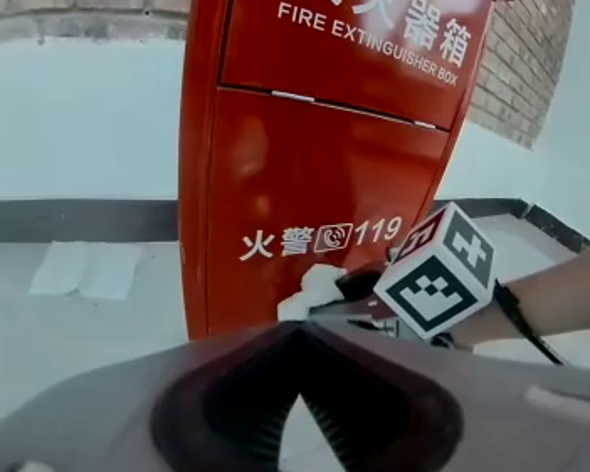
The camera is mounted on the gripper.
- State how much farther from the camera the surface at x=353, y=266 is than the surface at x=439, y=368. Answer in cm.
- Around 28.0 centimeters deeper.
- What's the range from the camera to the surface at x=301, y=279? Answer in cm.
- It's about 30.7 centimeters away.
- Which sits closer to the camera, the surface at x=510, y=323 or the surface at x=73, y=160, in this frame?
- The surface at x=510, y=323, it seems.
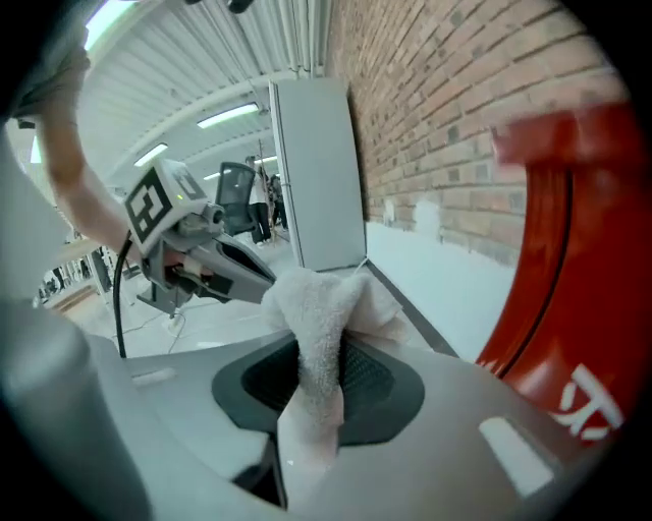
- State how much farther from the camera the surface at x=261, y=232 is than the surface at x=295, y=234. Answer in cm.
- Around 165.5 centimeters deeper.
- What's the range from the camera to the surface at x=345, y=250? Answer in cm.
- It's about 118.2 centimeters away.
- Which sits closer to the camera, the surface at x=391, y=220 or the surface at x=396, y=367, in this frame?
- The surface at x=396, y=367, it seems.
